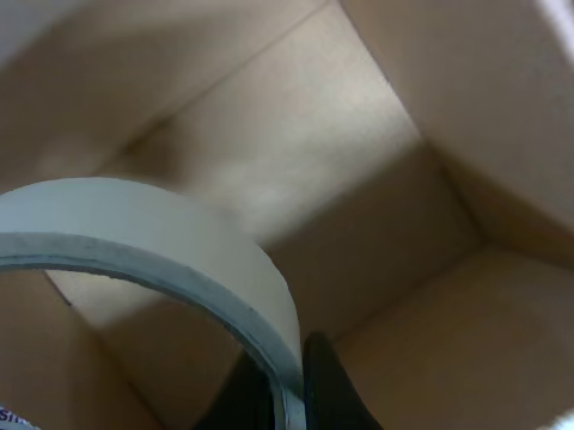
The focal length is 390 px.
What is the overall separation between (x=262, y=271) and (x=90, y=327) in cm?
14.3

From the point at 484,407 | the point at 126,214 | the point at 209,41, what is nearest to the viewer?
the point at 126,214

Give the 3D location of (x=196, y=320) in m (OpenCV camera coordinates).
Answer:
(-0.044, 0.051, 0.187)

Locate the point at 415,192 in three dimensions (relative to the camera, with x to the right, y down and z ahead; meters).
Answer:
(0.058, -0.010, 0.177)

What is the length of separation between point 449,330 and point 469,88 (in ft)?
0.278

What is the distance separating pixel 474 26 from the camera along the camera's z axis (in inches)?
3.86

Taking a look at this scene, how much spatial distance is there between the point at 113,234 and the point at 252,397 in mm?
35

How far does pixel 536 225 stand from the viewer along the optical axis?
0.426ft

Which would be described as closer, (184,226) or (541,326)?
(184,226)

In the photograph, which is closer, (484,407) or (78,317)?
(484,407)

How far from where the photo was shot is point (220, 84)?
0.170m

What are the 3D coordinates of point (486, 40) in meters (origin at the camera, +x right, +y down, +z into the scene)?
(0.050, -0.044, 0.097)

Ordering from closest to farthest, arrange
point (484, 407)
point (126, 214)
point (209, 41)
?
point (126, 214) < point (484, 407) < point (209, 41)

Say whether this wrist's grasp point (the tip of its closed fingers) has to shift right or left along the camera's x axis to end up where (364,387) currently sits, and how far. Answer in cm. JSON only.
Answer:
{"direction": "right", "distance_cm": 3.1}

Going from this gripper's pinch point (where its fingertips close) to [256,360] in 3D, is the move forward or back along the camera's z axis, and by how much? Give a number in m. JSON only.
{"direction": "back", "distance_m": 0.022}

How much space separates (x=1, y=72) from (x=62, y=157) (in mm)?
45

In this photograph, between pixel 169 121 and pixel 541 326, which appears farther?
pixel 169 121

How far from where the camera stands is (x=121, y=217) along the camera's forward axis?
6.6 centimetres

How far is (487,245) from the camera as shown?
0.581ft

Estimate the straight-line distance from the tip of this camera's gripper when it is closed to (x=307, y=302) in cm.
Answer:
9.1

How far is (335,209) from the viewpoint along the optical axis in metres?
0.179

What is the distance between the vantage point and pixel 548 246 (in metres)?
0.131

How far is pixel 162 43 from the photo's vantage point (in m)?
0.167

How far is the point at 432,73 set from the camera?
132mm

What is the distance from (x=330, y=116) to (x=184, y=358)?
0.135 m

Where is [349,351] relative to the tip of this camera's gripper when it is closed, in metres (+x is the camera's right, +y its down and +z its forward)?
(0.030, 0.027, 0.078)

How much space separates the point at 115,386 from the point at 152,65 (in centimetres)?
14.7
